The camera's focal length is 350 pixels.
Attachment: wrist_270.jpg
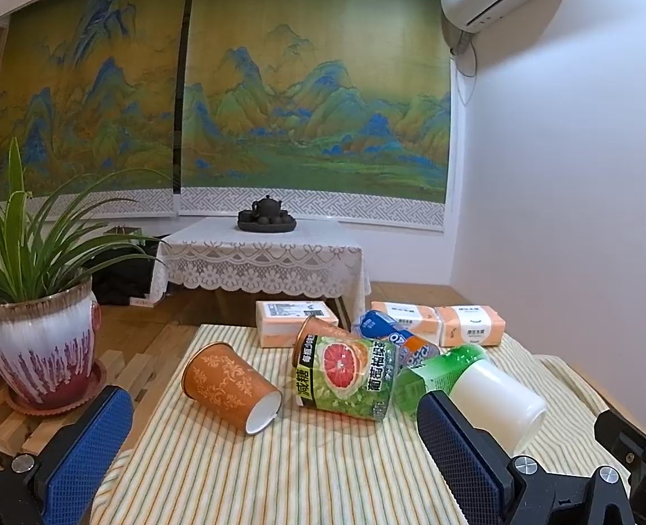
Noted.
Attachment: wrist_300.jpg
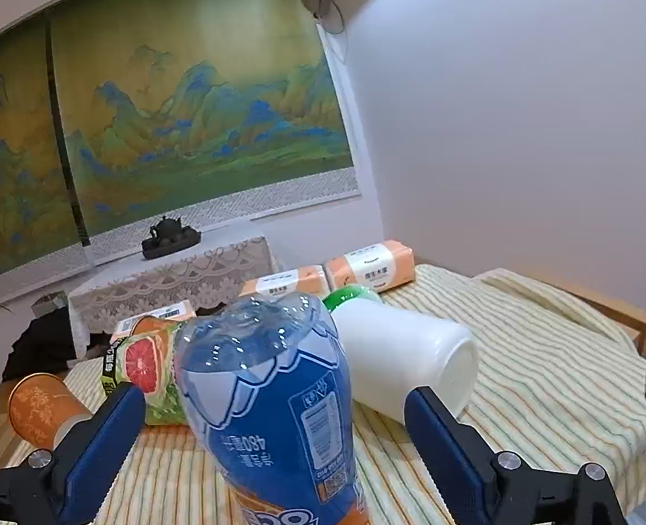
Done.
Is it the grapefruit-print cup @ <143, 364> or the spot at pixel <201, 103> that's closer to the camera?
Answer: the grapefruit-print cup @ <143, 364>
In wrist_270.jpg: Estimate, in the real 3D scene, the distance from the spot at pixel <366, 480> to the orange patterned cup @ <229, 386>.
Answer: approx. 6.2 in
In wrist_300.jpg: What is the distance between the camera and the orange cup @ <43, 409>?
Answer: approx. 7.4 in
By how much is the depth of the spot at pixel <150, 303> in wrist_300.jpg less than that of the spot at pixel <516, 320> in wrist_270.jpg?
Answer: 12.9 in
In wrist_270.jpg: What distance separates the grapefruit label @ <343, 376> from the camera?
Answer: approx. 12.8 in
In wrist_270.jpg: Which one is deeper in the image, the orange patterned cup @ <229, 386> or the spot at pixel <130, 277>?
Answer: the spot at pixel <130, 277>
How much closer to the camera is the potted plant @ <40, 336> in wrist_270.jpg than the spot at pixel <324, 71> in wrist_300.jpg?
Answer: 57.6 in
